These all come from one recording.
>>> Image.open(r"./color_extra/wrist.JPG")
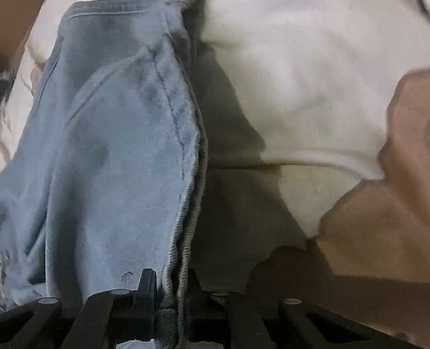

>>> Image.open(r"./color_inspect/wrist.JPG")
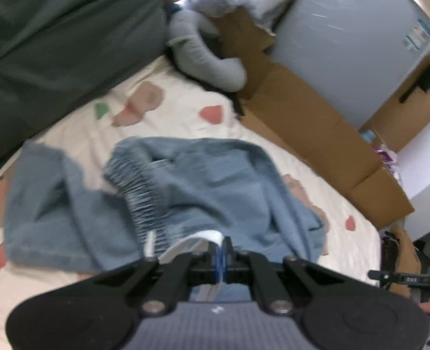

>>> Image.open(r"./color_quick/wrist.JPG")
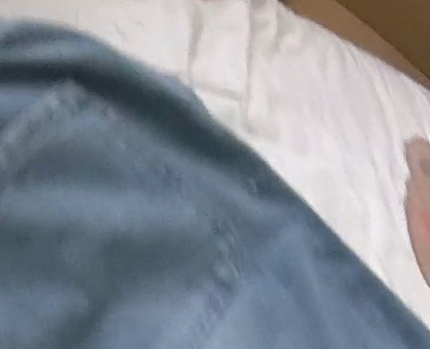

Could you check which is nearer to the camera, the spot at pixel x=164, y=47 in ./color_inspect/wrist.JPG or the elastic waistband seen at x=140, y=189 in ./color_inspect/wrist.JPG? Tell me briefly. Going with the elastic waistband seen at x=140, y=189 in ./color_inspect/wrist.JPG.
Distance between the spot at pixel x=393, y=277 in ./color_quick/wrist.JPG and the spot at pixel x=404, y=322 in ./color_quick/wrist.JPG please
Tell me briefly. Just about 0.043 meters.
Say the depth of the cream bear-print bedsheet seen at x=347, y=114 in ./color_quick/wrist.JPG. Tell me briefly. Somewhere near 0.421 meters.
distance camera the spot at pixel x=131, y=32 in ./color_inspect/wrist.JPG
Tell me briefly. Estimated at 0.342 meters.
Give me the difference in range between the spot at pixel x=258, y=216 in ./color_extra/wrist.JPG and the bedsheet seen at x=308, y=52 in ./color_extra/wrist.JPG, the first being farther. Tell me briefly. About 0.028 meters further away.
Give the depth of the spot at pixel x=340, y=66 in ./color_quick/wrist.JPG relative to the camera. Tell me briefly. 0.475 meters, roughly.
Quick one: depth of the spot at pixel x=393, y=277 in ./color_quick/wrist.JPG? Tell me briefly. Depth: 0.332 meters.
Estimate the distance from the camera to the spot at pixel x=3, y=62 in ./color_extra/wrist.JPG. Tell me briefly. About 0.690 meters from the camera.
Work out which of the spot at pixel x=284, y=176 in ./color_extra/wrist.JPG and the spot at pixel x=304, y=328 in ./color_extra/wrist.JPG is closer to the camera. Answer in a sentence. That would be the spot at pixel x=304, y=328 in ./color_extra/wrist.JPG.
